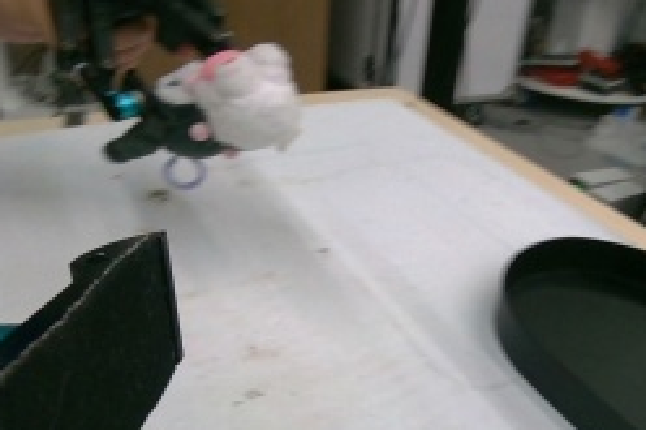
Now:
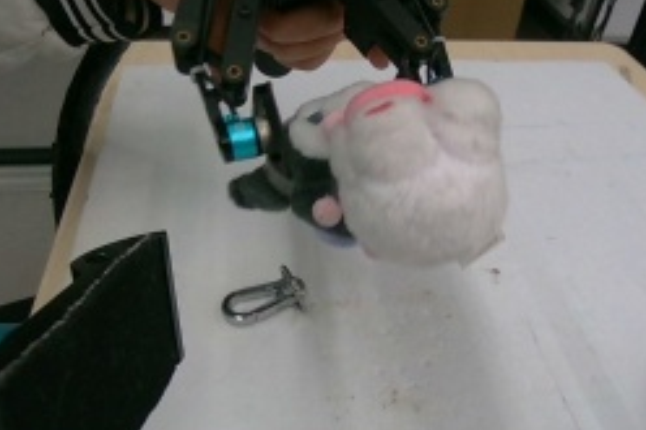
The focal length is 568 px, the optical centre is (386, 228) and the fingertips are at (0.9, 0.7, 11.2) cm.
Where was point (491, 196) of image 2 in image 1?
[294, 99]
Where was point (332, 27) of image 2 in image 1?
[142, 37]
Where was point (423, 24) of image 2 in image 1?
[214, 26]
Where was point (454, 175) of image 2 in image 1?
[273, 91]
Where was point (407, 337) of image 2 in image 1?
[256, 308]
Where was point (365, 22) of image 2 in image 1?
[175, 27]
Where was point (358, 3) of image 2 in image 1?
[168, 16]
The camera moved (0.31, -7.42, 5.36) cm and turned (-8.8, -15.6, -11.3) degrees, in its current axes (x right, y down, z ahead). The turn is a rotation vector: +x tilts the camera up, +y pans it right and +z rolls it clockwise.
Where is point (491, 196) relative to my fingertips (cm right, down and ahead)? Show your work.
In image 1: (294, 99)
Lens distortion: small
With the camera's turn undone = (294, 99) rotated by (8.8, 15.6, 11.3) degrees = (486, 2)
Disparity in y = 2 - 196 = -194 px
Pixels from centre = 2 - 228 = -226 px
Depth = (focal length * move down - pixels from centre * move ahead) / disparity = (568 * (-7.42) - (-226) * 5.36) / (-194) = (-4214.56 - (-1211.36)) / (-194) = -3003.2 / (-194) = 15.5 cm
Right of the camera = (x - centre x) * depth / focal length = (491 - 386) * 15.5 / 568 = 2.9 cm
Down from the camera = (y - centre y) * depth / focal length = (196 - 228) * 15.5 / 568 = -0.9 cm
Offset = (right, down, depth) - fingertips = (2.9, -0.9, 15.5) - (0.9, 0.7, 11.2) = (2.0, -1.6, 4.3) cm
Between the fingers? no
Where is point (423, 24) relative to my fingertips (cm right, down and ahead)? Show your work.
In image 1: (214, 26)
Lens distortion: small
With the camera's turn undone = (214, 26) rotated by (8.8, 15.6, 11.3) degrees = (419, -86)
Disparity in y = -86 - 24 = -110 px
Pixels from centre = -86 - 228 = -314 px
Depth = (focal length * move down - pixels from centre * move ahead) / disparity = (568 * (-7.42) - (-314) * 5.36) / (-110) = (-4214.56 - (-1683.04)) / (-110) = -2531.52 / (-110) = 23.0 cm
Right of the camera = (x - centre x) * depth / focal length = (423 - 386) * 23.0 / 568 = 1.5 cm
Down from the camera = (y - centre y) * depth / focal length = (24 - 228) * 23.0 / 568 = -8.3 cm
Offset = (right, down, depth) - fingertips = (1.5, -8.3, 23.0) - (0.9, 0.7, 11.2) = (0.6, -9.0, 11.8) cm
Between the fingers? no
